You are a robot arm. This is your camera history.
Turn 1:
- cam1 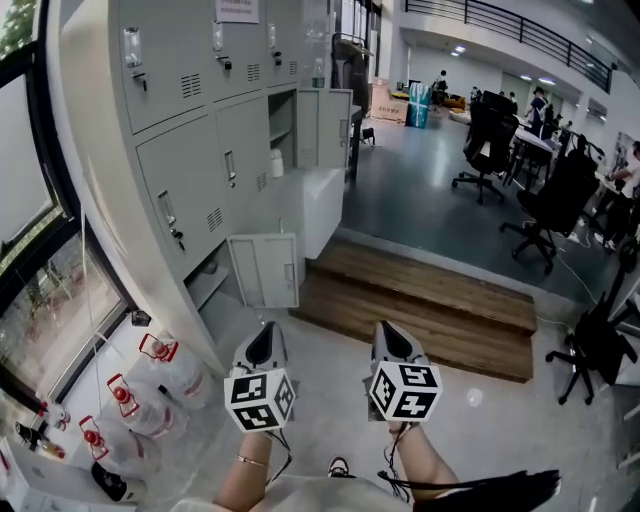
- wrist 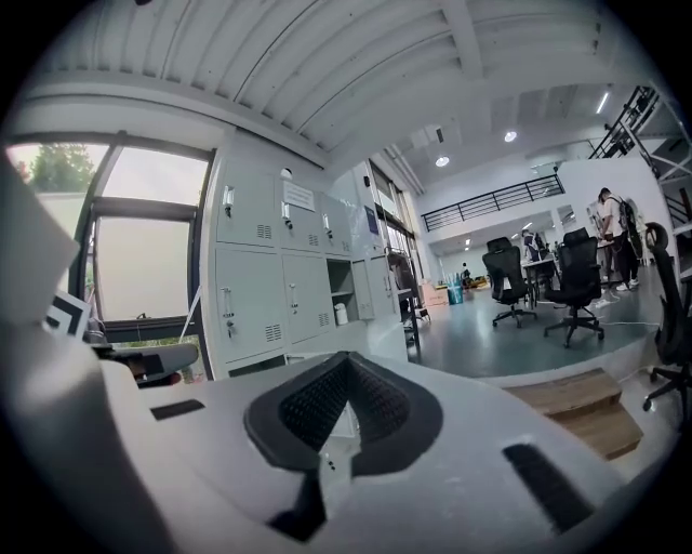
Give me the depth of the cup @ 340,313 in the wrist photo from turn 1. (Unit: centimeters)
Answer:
103.7 cm.
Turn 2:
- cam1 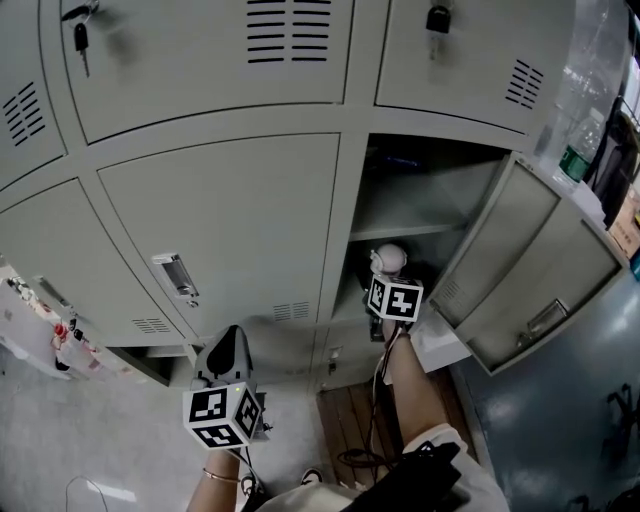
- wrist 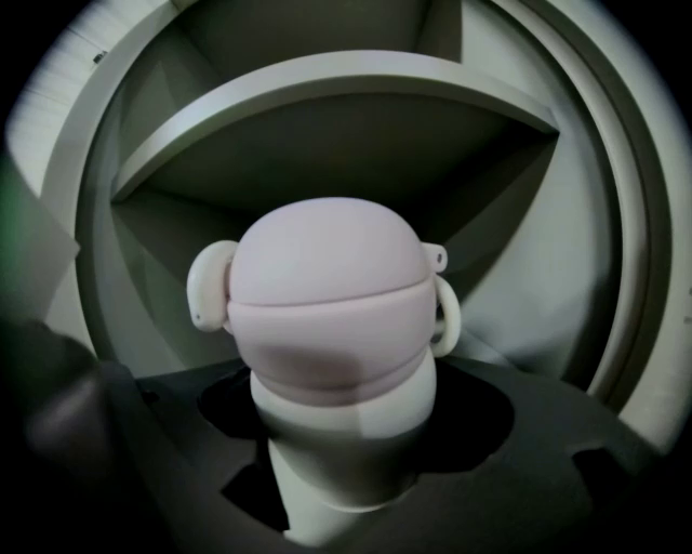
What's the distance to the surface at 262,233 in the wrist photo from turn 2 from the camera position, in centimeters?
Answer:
6.3 cm.
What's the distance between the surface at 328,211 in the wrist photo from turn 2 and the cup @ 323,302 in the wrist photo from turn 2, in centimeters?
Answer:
3.5 cm.
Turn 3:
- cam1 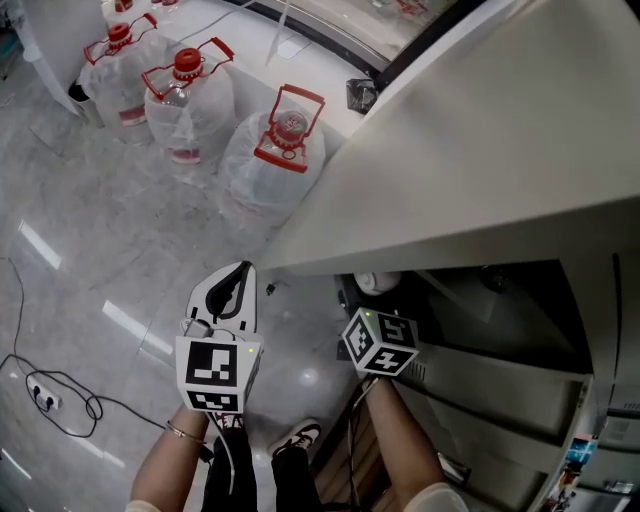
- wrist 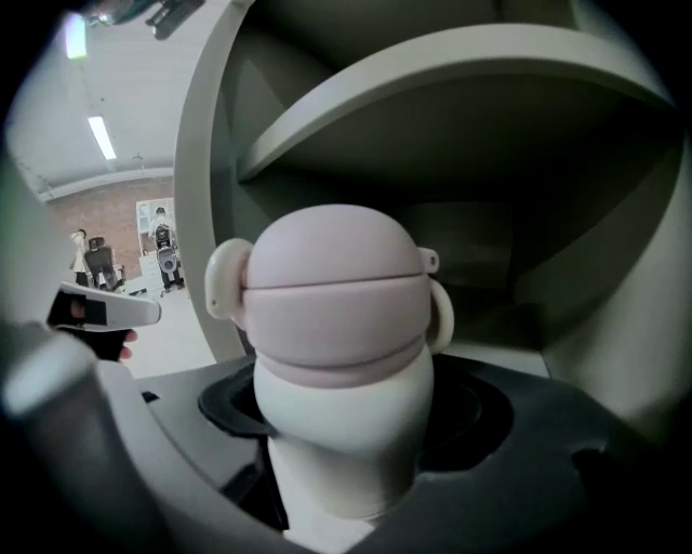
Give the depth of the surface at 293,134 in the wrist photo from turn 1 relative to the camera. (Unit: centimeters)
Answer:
140.3 cm.
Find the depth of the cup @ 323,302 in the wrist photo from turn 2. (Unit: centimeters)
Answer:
5.5 cm.
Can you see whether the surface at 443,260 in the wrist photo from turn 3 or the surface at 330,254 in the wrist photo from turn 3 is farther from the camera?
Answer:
The surface at 443,260 in the wrist photo from turn 3.
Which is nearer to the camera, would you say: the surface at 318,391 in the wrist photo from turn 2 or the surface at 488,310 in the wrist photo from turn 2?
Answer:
The surface at 318,391 in the wrist photo from turn 2.
